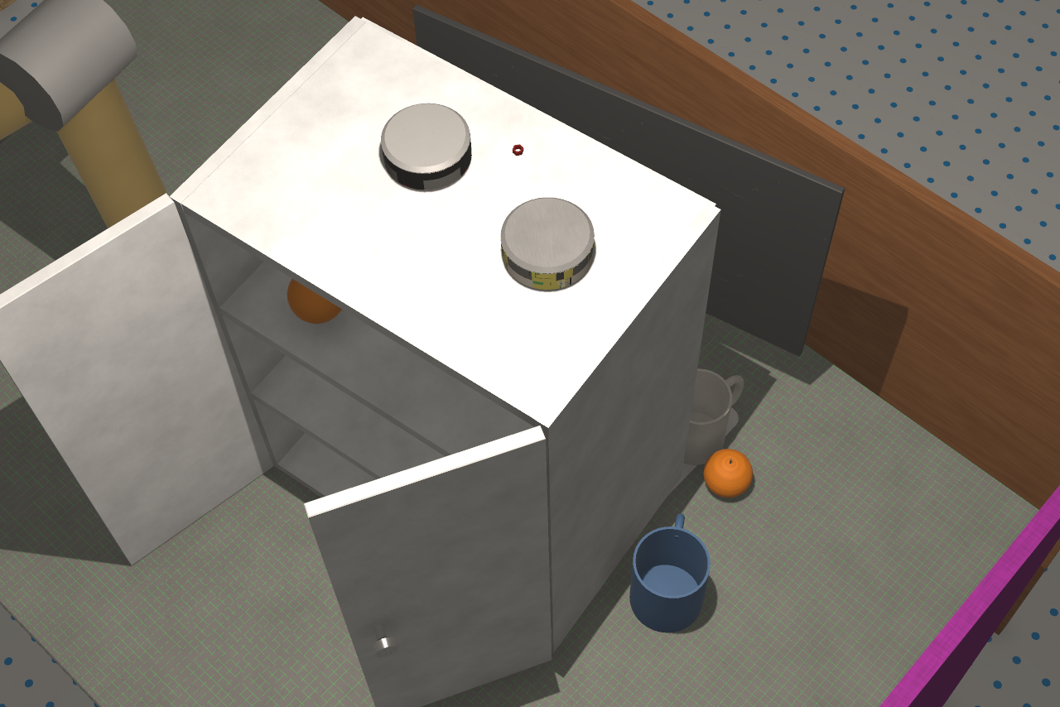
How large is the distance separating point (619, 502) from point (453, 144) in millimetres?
475

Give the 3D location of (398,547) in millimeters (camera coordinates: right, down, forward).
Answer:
(-119, 176, 1338)

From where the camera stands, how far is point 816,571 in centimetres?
179.2

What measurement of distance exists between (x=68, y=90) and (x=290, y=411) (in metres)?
0.429

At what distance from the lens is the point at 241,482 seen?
6.075 feet

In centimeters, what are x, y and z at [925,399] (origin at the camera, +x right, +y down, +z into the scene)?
(58.0, 6.7, 216.0)

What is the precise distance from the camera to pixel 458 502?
1305 millimetres

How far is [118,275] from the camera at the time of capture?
1.422m

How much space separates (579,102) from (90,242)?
0.566m

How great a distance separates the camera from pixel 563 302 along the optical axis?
1333mm

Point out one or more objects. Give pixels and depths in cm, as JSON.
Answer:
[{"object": "mug", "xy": [669, 574], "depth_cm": 179.0}]

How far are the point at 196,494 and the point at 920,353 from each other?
3.344 feet

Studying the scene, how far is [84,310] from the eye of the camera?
4.674 feet

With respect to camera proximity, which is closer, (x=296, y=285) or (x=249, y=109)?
(x=296, y=285)

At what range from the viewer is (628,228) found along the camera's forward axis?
4.509 feet

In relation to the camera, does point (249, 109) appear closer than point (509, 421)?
No

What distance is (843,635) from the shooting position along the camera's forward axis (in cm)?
174.9
